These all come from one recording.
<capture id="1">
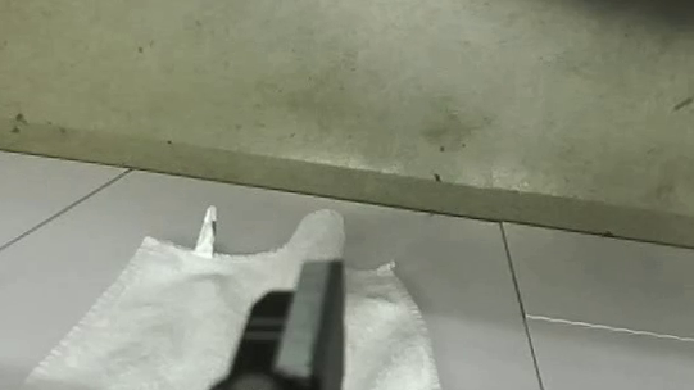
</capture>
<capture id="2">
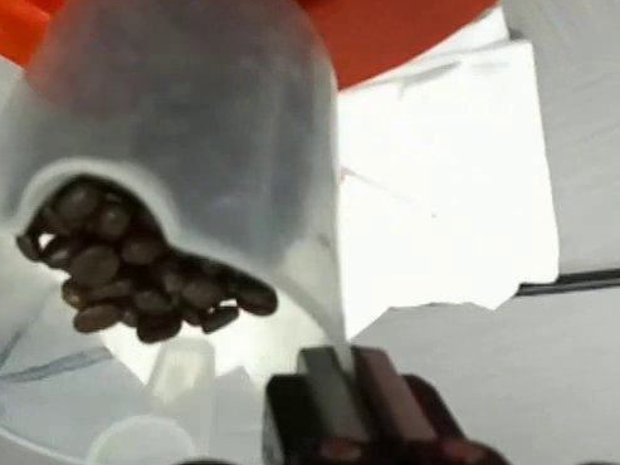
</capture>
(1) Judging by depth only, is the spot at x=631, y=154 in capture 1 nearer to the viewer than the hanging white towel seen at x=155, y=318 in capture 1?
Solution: No.
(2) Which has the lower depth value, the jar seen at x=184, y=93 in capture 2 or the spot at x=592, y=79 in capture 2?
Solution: When the jar seen at x=184, y=93 in capture 2 and the spot at x=592, y=79 in capture 2 are compared by distance to the camera, the closer is the jar seen at x=184, y=93 in capture 2.
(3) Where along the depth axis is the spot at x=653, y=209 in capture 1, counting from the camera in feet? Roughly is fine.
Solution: The camera sees the spot at x=653, y=209 in capture 1 at a depth of 5 ft.
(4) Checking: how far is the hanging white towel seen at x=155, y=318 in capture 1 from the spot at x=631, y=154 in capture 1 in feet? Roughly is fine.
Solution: Taking depth into account, the hanging white towel seen at x=155, y=318 in capture 1 and the spot at x=631, y=154 in capture 1 are 3 ft apart.
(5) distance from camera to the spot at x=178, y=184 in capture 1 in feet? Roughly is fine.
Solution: The photo places the spot at x=178, y=184 in capture 1 at a depth of 5 ft.
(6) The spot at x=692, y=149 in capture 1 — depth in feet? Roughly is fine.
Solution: The distance between the lens and the spot at x=692, y=149 in capture 1 is 5 ft.
